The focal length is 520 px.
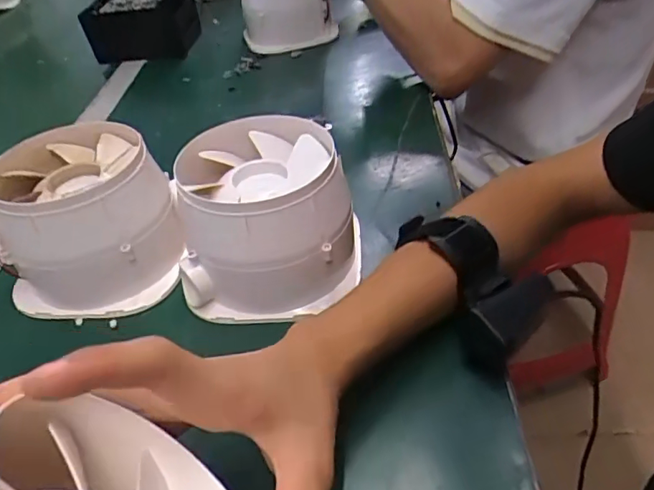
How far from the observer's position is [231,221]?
33.1 centimetres

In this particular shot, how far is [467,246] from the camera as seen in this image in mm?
331

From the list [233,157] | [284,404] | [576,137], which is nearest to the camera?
[284,404]

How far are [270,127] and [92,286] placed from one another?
0.179m

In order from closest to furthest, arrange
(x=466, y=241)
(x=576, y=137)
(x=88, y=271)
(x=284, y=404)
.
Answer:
(x=284, y=404), (x=466, y=241), (x=88, y=271), (x=576, y=137)

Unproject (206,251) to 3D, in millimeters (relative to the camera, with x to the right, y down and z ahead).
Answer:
(-81, 4, 350)

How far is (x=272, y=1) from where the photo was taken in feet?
2.432

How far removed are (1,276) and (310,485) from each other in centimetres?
31.1

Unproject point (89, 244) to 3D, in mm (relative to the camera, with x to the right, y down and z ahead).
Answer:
(-165, 0, 362)

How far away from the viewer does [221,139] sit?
1.332ft

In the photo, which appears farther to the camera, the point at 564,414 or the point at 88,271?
the point at 564,414

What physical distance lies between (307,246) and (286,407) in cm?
14.6

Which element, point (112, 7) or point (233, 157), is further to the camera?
point (112, 7)

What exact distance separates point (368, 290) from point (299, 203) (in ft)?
0.235

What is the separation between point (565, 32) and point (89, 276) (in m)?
0.522

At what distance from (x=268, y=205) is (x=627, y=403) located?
1028 millimetres

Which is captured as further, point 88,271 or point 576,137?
point 576,137

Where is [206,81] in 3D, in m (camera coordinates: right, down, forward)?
(-0.162, -0.221, 0.701)

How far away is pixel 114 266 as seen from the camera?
0.376m

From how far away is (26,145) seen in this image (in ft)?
1.345

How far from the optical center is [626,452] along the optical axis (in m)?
1.027

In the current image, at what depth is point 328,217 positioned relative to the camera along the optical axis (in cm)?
35.6

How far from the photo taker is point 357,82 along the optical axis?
0.641 meters
